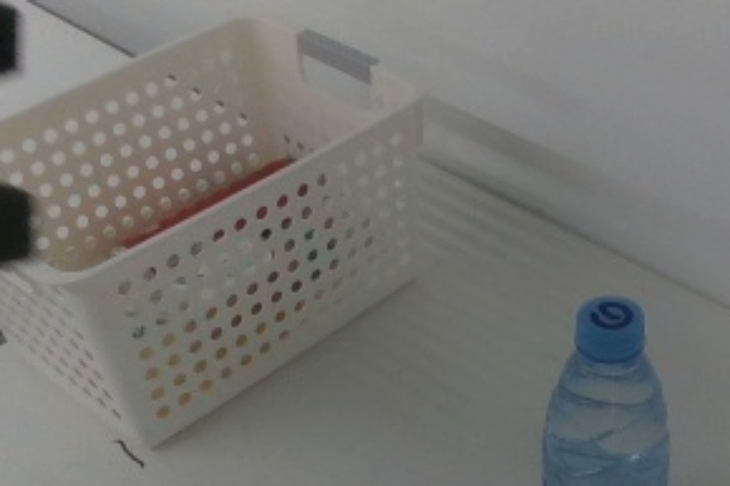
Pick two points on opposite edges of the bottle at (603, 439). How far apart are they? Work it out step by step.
True size ~ 5.9 cm
Endpoints: (544, 439), (668, 439)
Apparent size = 668 - 544 = 124 px
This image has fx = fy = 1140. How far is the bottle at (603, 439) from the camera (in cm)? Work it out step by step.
Distance = focal length * true size / apparent size = 1140 * 5.9 / 124 = 54.2 cm
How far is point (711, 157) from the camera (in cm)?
70.3
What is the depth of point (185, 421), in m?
0.686
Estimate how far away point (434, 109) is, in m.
0.866
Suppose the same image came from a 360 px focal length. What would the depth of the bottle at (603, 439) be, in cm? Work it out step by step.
Distance = focal length * true size / apparent size = 360 * 5.9 / 124 = 17.1 cm
